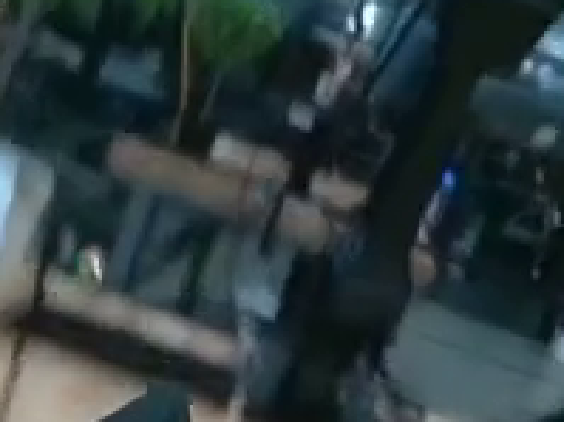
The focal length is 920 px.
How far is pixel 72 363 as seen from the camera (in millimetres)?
762

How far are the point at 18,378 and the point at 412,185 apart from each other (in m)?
0.334

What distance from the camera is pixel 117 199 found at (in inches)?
97.89

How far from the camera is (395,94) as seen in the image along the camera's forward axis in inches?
27.67

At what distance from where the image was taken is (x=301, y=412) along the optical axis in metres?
0.777

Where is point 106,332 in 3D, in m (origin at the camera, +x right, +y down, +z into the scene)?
(-0.155, 0.109, 0.819)

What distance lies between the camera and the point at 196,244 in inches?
97.54

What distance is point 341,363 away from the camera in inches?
30.94

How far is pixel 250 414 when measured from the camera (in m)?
0.770

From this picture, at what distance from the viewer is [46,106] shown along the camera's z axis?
347.3 centimetres

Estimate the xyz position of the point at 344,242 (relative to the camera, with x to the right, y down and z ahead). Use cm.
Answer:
(5.1, 2.6, 73.8)

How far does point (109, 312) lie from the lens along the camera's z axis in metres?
0.879

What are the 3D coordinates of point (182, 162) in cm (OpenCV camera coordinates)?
(-25.6, -12.2, 244.1)
